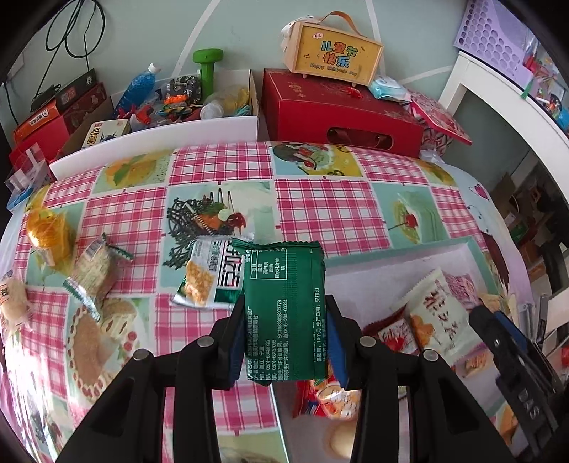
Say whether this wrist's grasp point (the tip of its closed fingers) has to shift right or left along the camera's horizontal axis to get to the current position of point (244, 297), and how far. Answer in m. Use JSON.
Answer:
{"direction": "left", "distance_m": 0.020}

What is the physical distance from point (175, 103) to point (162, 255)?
385 millimetres

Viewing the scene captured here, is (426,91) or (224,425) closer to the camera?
(224,425)

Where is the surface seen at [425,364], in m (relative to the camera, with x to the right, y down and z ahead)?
(0.053, 0.045, 0.060)

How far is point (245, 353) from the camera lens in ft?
0.309

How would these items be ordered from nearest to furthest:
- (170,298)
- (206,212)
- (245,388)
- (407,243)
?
(245,388), (170,298), (206,212), (407,243)

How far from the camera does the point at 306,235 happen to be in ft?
0.734

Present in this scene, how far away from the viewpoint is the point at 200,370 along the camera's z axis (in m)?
0.062

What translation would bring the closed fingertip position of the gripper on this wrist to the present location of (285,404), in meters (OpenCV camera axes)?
(0.002, 0.091, 0.009)

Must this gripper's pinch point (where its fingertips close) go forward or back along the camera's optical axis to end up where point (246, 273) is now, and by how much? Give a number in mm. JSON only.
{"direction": "back", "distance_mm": 21}

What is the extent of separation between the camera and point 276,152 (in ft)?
0.876

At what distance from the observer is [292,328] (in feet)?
0.325

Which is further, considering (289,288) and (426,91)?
(426,91)

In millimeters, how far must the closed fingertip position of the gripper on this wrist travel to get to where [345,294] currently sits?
86

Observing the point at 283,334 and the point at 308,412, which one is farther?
the point at 308,412

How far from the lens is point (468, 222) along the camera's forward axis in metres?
0.272

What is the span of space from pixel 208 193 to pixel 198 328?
14.1 cm

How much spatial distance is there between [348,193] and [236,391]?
0.784 ft

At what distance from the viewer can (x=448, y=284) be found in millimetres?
178

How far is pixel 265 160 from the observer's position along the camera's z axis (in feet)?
0.841

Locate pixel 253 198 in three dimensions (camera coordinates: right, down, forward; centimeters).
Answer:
(-3.2, -5.1, 23.2)

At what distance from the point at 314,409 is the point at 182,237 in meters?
0.191

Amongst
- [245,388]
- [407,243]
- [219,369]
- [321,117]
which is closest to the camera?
[219,369]

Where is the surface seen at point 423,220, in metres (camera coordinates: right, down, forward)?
(0.193, -0.034, 0.258)

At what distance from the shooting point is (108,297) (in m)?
0.160

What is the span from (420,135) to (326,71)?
0.257 m

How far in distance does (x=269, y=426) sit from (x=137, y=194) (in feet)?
0.893
